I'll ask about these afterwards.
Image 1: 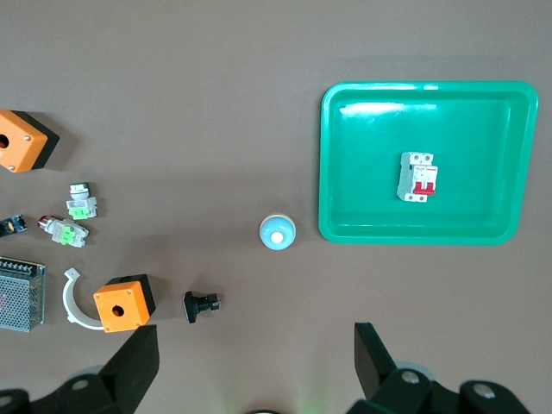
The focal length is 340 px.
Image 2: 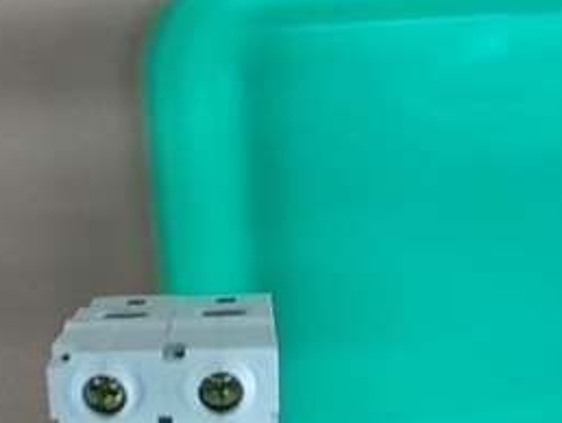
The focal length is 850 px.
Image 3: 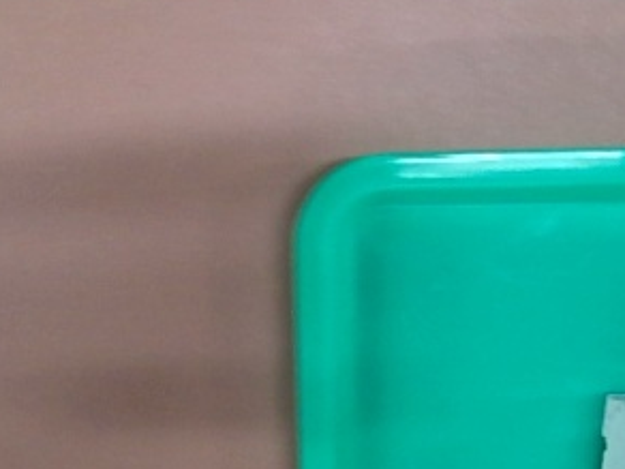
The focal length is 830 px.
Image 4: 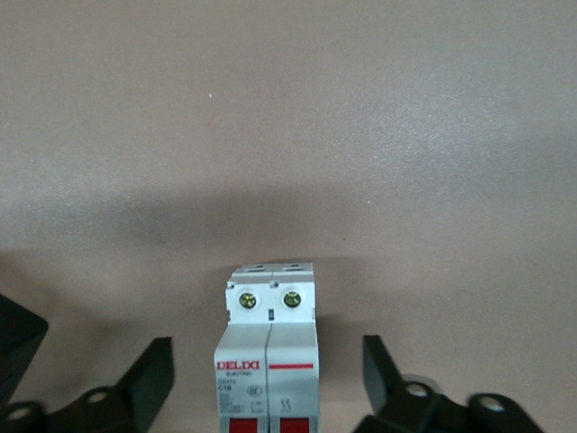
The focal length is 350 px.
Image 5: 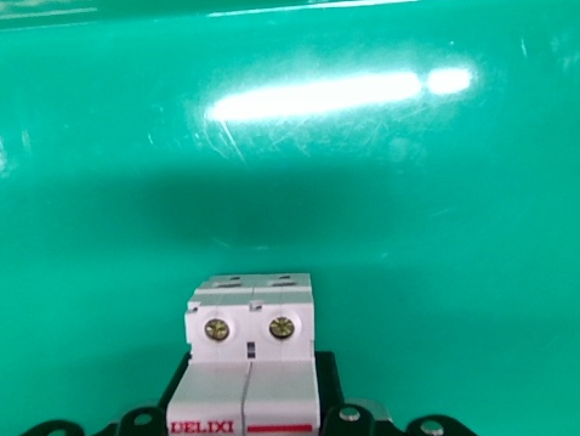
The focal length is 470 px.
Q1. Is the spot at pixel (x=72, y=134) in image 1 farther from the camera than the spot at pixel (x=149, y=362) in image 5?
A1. yes

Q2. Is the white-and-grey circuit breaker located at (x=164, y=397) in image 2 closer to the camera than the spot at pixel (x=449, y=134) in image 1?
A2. yes

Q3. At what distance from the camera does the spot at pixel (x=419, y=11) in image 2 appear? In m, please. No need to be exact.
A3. 0.26 m

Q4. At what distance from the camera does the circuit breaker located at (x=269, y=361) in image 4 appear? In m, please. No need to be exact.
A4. 0.13 m

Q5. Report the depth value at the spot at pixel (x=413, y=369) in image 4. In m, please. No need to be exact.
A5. 0.19 m

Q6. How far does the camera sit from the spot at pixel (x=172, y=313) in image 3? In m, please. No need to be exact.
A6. 0.38 m

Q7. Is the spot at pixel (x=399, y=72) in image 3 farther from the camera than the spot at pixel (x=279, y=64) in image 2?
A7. yes

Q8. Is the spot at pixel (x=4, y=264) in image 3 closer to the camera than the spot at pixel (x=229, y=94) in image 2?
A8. no

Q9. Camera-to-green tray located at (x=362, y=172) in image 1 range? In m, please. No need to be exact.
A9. 0.58 m

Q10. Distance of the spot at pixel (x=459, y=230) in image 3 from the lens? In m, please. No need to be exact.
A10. 0.37 m

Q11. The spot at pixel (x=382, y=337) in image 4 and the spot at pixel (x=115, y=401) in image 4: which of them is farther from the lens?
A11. the spot at pixel (x=382, y=337) in image 4

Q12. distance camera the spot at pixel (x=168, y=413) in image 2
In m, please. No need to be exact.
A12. 0.14 m

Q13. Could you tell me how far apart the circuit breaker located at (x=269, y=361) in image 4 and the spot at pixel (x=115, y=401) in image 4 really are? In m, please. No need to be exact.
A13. 0.05 m

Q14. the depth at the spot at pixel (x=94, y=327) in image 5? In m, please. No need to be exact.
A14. 0.18 m

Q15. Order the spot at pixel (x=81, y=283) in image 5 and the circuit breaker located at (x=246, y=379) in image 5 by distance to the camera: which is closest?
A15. the circuit breaker located at (x=246, y=379) in image 5

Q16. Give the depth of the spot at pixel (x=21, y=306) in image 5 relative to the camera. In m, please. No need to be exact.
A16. 0.18 m

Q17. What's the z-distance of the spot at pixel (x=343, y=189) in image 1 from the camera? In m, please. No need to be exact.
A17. 0.58 m

